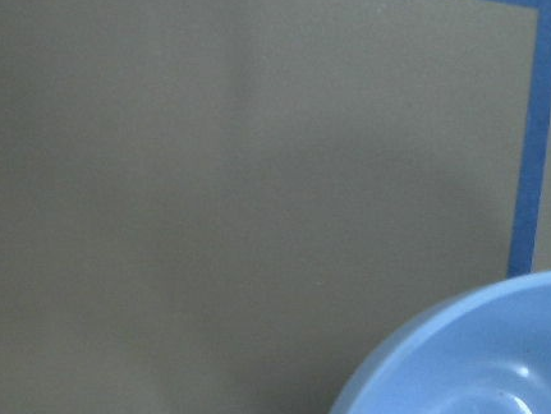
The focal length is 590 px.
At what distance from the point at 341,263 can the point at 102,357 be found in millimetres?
90

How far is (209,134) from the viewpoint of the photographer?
0.208 m

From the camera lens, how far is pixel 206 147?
20.8cm

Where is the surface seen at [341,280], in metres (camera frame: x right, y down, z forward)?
(0.024, 0.027, 0.217)

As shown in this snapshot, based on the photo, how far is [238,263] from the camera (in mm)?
210

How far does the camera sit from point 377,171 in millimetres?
218

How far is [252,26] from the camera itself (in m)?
0.209

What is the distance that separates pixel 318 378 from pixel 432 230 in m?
0.069

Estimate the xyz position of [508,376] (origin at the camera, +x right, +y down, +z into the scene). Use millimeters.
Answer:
(76, 55, 195)

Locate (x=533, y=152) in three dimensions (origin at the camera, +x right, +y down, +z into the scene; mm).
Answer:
(98, -21, 228)

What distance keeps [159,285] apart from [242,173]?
1.93 inches

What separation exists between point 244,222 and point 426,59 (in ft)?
0.295

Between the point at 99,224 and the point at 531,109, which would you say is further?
the point at 531,109

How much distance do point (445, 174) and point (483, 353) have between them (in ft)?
0.220

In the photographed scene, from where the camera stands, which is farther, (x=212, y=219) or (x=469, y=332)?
(x=212, y=219)

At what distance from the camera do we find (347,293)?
217mm

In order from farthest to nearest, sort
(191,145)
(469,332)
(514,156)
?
1. (514,156)
2. (191,145)
3. (469,332)

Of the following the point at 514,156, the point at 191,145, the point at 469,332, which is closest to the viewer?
the point at 469,332

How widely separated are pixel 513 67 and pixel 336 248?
3.78 inches

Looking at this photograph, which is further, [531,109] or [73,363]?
[531,109]

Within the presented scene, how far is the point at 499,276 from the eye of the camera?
0.227 m

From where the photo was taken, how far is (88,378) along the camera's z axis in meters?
0.203

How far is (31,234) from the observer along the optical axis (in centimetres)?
19.9
